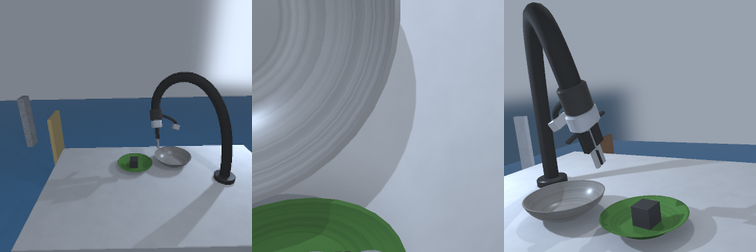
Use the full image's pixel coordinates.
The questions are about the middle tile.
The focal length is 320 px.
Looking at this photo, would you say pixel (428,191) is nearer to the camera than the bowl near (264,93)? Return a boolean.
false
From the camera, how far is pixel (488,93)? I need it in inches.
10 inches
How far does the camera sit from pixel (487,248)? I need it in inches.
12 inches
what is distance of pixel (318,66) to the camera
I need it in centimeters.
18 centimeters
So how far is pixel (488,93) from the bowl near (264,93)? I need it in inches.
6 inches
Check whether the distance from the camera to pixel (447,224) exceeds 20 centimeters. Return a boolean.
true
